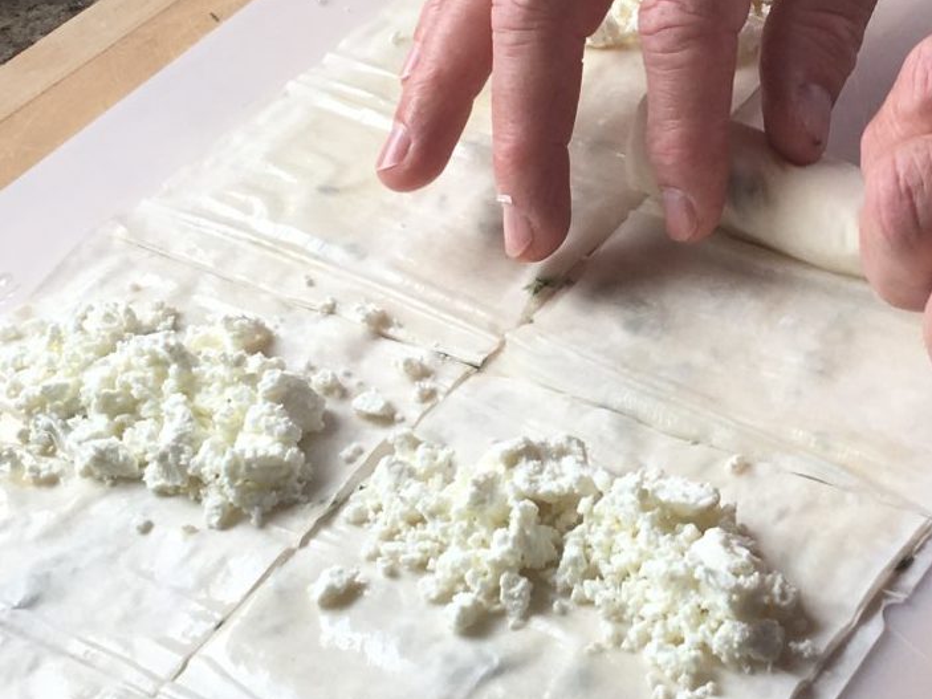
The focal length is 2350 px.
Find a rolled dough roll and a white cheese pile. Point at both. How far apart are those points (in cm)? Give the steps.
Rolled dough roll: at (777, 199), depth: about 51.6 cm
White cheese pile: at (583, 556), depth: about 46.0 cm
Difference in the image plane: about 8.1 cm
Depth difference = 51.6 - 46.0 = 5.6 cm
Straight-line distance = sqrt(difference in the image plane^2 + depth difference^2) = sqrt(8.1^2 + 5.6^2) = 9.8 cm
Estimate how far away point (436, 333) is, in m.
0.52
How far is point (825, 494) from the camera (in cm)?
47.5
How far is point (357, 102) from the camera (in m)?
0.57
